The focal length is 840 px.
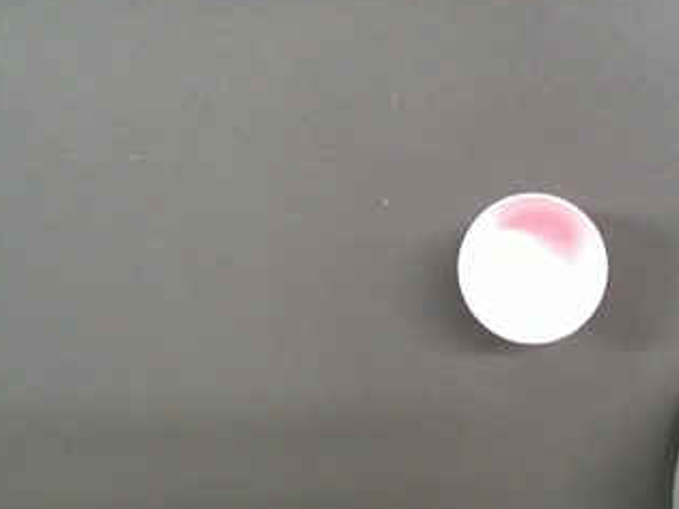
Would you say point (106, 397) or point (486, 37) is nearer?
point (486, 37)

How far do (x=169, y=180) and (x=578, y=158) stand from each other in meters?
0.254

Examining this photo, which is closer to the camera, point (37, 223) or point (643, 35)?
point (643, 35)

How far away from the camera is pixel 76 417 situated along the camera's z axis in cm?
57.8

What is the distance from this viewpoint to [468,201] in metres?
0.500

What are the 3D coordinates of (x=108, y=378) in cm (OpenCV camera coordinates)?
(-14.8, 8.2, 56.9)

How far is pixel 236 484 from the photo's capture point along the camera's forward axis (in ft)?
1.821

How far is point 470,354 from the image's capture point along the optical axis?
20.02 inches

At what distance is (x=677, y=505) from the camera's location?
0.441m

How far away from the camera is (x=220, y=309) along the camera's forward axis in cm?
54.5

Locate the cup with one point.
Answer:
(531, 270)

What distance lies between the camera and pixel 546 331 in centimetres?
43.4

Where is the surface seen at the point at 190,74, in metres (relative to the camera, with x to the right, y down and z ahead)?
(-0.089, -0.110, 0.535)

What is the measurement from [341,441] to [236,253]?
13.6 centimetres

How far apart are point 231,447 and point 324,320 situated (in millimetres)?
106

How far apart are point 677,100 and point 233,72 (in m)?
0.267

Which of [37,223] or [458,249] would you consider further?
[37,223]

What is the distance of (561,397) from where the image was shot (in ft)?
1.631
